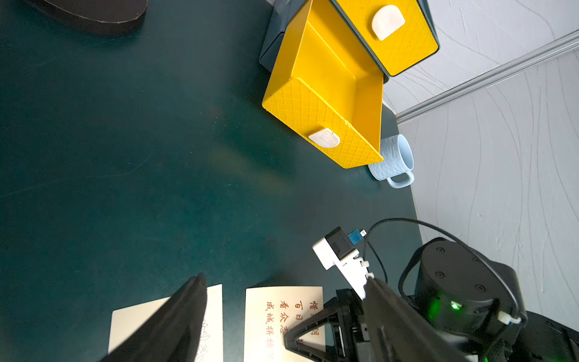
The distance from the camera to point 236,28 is 350 millimeters.
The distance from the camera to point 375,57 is 323 millimeters.
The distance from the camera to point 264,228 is 289 millimeters.
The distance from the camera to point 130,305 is 182 millimeters.
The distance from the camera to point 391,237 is 533 millimeters.
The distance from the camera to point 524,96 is 586 millimeters.
